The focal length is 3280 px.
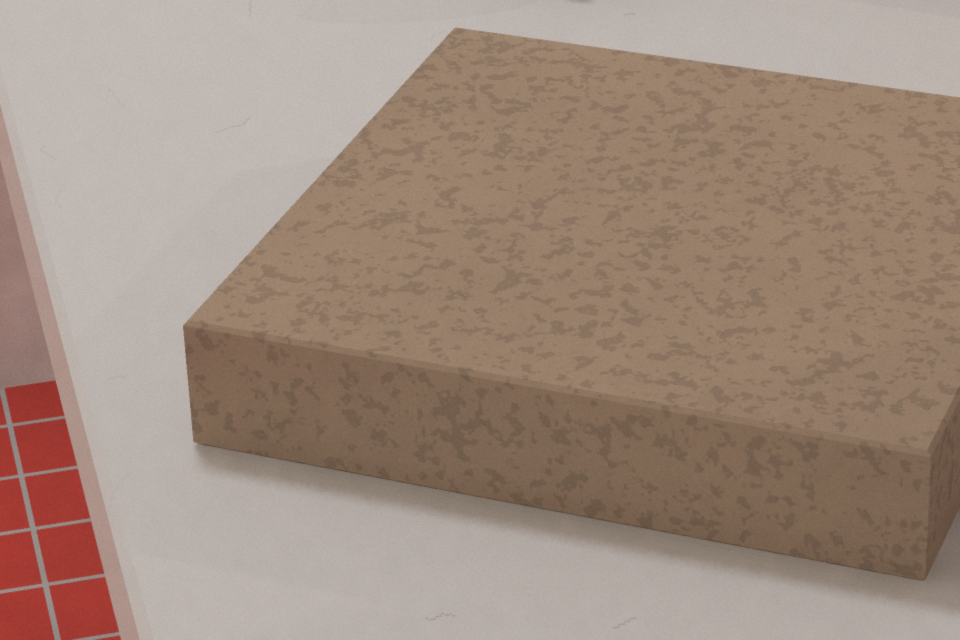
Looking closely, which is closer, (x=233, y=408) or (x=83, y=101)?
(x=233, y=408)

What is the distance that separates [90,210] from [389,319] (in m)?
0.115

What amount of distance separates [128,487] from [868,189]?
0.148m

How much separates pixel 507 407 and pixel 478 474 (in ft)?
0.052

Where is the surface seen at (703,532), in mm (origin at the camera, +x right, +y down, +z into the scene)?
(38, 36, 554)

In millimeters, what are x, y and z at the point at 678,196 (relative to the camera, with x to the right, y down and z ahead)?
(37, -23, 608)

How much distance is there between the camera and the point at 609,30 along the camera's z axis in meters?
0.732

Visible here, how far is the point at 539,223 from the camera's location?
60.1 cm

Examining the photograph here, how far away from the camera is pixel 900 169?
61.5 centimetres

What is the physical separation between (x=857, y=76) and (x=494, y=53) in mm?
90

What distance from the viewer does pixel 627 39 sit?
727mm

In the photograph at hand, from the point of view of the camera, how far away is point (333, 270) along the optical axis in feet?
1.930

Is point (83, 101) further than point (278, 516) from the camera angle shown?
Yes

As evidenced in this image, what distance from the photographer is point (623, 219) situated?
60.1 centimetres

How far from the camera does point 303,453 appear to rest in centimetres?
57.9

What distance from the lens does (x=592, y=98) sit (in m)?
0.645

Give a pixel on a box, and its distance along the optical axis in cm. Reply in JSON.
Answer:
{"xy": [619, 302], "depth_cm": 57.5}

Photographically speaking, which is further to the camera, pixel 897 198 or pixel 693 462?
pixel 897 198
